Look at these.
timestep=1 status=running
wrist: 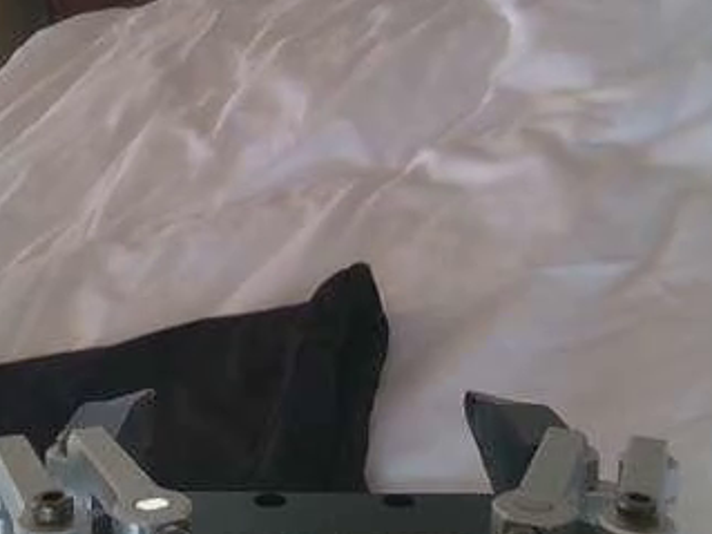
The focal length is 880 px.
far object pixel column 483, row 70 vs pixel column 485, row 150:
pixel column 483, row 70
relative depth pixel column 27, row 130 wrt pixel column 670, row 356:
25.1 inches
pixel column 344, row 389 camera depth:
15.4 inches
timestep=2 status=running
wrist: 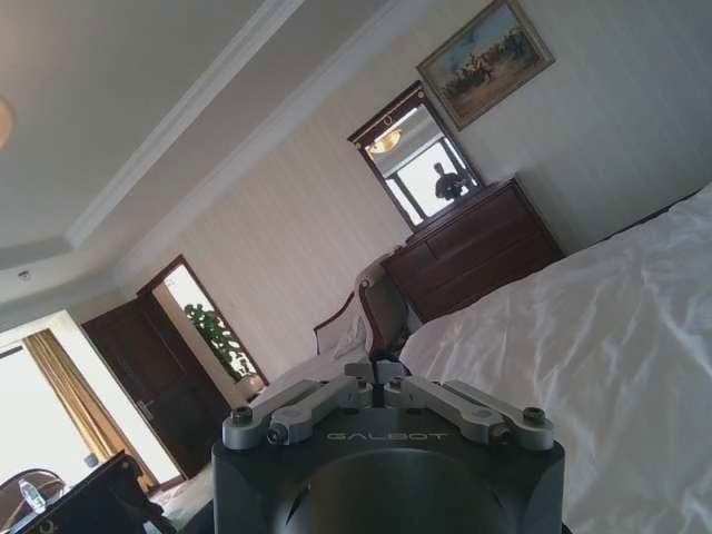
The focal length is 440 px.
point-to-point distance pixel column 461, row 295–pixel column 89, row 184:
115.6 inches
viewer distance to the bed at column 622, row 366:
31.6 inches
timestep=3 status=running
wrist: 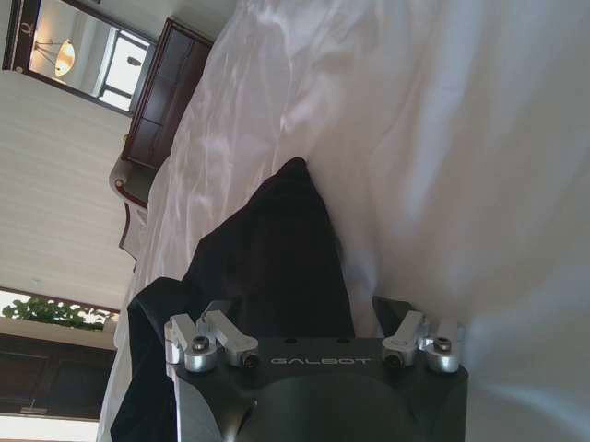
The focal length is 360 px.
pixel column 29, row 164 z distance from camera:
128.6 inches
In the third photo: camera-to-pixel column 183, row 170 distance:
33.9 inches
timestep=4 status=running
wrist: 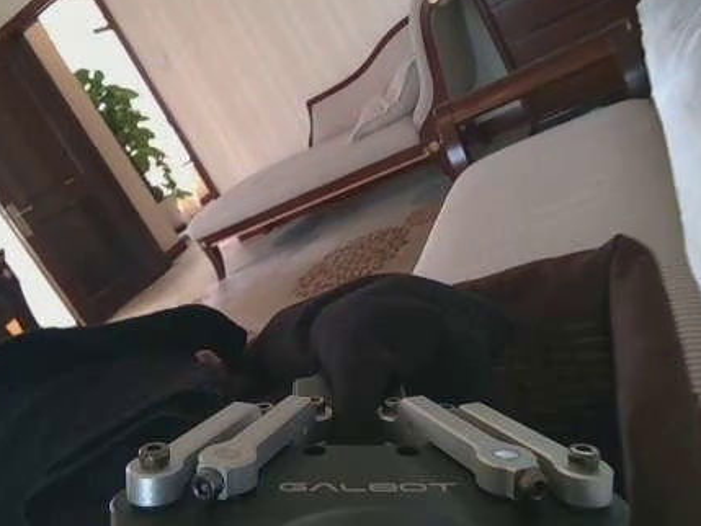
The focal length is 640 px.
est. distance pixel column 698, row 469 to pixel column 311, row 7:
141.4 inches
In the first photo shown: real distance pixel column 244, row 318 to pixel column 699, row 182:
9.5 inches
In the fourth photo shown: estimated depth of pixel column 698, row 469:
9.8 inches
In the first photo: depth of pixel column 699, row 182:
18.0 inches
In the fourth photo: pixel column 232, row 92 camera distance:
152.5 inches
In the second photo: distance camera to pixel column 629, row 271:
46.3 inches
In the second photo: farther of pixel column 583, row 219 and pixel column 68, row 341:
pixel column 68, row 341
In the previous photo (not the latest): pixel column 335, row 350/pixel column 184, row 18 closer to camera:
pixel column 335, row 350
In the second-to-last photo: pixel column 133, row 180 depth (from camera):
118.1 inches
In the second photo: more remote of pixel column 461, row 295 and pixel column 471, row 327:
pixel column 461, row 295
